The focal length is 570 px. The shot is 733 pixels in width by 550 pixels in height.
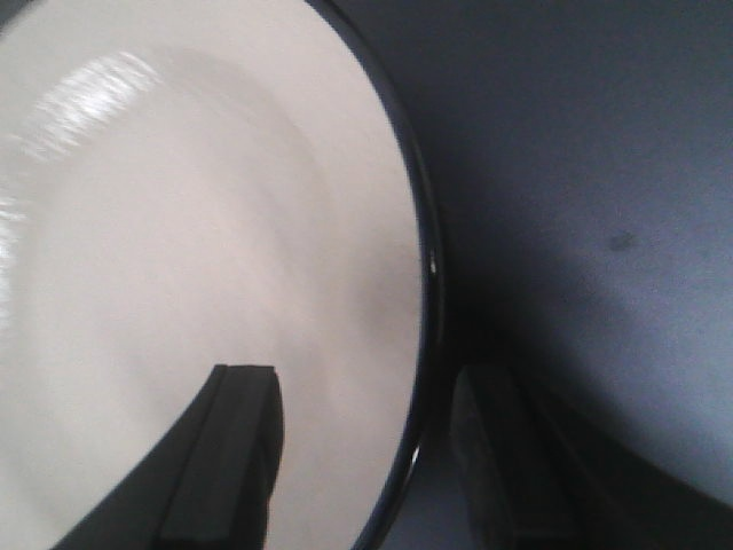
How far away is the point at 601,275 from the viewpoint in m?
0.141

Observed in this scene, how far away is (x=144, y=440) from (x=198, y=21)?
5.57 inches

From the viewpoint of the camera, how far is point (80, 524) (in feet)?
0.228

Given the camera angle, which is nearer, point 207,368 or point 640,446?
point 640,446

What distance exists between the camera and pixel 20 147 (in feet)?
0.735

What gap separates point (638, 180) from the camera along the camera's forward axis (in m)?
0.142

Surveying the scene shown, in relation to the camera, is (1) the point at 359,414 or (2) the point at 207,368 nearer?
(1) the point at 359,414

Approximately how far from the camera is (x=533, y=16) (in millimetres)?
157

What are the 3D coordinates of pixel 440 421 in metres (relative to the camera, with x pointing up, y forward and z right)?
(-0.042, 0.148, 0.019)

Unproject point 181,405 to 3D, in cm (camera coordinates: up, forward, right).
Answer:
(-5.0, 19.3, -6.2)

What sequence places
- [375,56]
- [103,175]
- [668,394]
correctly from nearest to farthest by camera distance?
[668,394], [375,56], [103,175]

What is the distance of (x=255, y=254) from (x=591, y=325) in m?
0.100

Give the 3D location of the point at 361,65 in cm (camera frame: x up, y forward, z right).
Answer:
(4.6, 13.7, -0.1)

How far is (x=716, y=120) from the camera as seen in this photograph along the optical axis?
5.35 inches

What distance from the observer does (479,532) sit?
8.9cm

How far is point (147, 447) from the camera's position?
0.199 m

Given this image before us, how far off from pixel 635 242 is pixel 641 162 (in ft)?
0.067

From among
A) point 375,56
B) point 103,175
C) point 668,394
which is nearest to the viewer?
point 668,394

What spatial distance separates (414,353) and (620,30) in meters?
0.099

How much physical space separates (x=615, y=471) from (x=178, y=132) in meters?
0.174

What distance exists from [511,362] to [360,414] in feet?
0.131

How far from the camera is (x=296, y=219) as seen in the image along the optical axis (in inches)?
6.65

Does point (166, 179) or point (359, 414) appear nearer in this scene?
point (359, 414)
